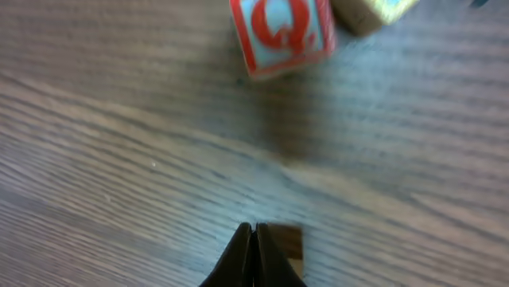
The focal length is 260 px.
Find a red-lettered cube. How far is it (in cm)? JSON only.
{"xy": [283, 32], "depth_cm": 8.1}
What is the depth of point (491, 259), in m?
0.12
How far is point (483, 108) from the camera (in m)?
0.10
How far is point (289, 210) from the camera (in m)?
0.13
